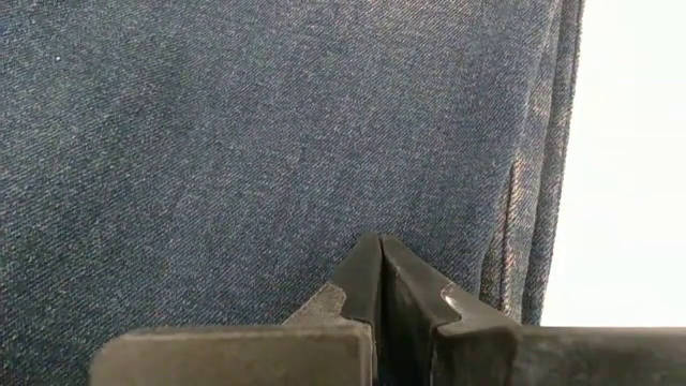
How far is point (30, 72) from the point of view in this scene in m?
0.124

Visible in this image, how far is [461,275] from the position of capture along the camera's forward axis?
4.01 inches

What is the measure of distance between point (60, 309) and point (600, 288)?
163mm

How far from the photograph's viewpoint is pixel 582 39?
13.3 centimetres

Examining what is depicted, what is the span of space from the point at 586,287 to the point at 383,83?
3.70 inches

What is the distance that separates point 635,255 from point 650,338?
0.327 ft

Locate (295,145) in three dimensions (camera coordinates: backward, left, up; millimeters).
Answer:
(-112, 16, 17)

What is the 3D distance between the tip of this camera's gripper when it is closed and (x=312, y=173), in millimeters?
34

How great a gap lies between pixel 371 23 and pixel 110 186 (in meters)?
0.105

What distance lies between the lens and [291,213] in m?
0.106

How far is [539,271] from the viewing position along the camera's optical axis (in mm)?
105

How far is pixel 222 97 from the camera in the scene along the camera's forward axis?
11.8 centimetres

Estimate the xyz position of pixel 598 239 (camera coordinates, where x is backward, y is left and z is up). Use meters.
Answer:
(-0.114, -0.084, -0.014)

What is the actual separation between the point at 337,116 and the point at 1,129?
11.4cm

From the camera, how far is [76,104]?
0.119 m

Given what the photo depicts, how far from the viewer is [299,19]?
12.8 centimetres

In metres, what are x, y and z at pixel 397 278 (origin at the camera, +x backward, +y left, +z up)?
(-0.081, -0.012, -0.019)

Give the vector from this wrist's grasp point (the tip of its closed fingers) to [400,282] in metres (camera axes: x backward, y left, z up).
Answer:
(0.030, -0.002, -0.001)

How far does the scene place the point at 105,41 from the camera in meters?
0.126

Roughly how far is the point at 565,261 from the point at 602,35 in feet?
0.295

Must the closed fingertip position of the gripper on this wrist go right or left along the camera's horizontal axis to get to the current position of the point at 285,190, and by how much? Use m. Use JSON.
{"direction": "left", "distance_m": 0.029}
